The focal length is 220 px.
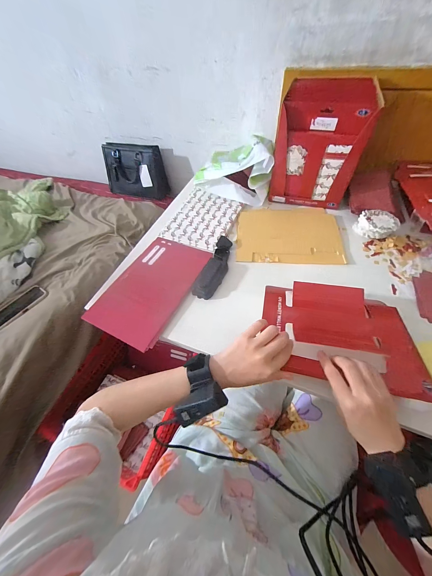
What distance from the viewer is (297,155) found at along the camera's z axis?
21.97 inches

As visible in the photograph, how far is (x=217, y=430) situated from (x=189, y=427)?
0.191ft

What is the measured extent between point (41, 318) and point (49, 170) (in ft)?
3.795

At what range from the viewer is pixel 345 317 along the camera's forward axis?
39.2 centimetres

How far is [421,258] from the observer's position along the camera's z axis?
0.502m

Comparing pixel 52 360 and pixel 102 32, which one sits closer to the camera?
pixel 52 360

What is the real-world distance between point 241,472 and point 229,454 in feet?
0.147

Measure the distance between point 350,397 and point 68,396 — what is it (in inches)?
29.57

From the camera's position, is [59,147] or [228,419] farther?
[59,147]

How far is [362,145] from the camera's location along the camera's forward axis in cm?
50.5

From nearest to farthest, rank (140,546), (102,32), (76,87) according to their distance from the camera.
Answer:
(140,546)
(102,32)
(76,87)

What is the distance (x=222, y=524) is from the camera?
0.239 m

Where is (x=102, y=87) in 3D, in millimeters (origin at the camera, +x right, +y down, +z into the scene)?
(-430, -765, 840)

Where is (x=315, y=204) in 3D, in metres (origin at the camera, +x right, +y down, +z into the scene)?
(0.291, -0.246, 0.644)

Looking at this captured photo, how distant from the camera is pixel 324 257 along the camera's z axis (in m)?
0.527

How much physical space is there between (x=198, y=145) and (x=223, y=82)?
21.4 cm

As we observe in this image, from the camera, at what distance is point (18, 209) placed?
0.884 meters

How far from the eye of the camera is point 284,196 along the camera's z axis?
0.655m

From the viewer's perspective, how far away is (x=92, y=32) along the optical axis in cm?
73.5

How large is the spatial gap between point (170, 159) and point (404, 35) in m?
0.780

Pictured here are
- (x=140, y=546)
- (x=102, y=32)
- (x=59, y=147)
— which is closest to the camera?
(x=140, y=546)

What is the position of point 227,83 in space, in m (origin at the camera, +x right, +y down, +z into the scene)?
(0.039, -0.662, 0.713)
